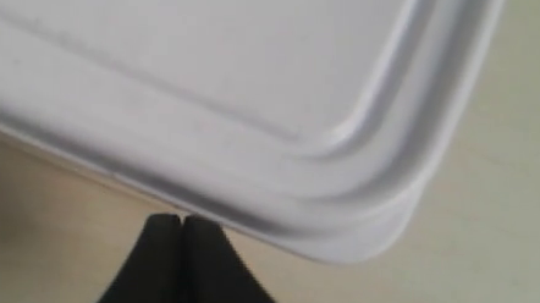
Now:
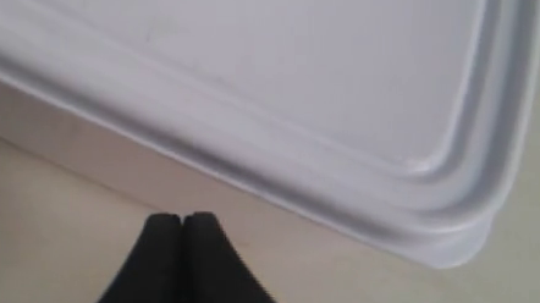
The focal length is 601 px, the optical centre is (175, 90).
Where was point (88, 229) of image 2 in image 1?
out of view
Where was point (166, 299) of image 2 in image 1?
on the gripper
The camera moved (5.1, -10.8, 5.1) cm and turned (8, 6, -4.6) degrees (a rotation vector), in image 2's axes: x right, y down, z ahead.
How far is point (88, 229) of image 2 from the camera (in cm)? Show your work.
Match in image 1: out of view, so can't triangulate
Depth by eye ≈ 17.2 cm
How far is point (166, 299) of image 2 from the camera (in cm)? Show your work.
Match in image 1: it moves with the camera, so can't triangulate
Depth by eye ≈ 8.5 cm
